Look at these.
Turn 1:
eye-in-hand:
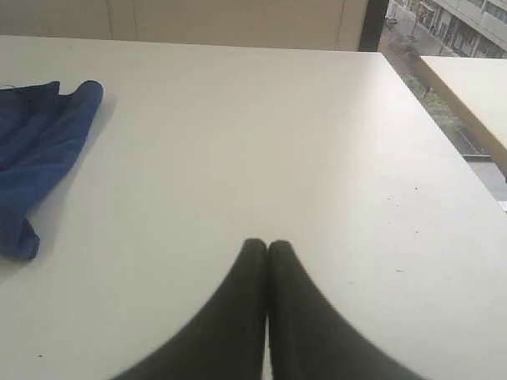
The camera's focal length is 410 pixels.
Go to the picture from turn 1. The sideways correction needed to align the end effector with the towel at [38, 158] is 8 in to the left.
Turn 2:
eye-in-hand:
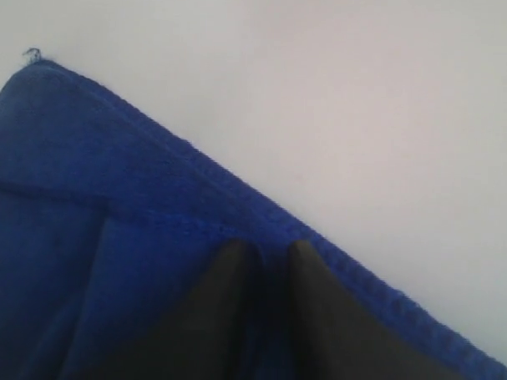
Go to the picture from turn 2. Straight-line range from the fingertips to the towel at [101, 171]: 3 in.
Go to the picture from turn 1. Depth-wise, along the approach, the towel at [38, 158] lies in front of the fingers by 11 in.
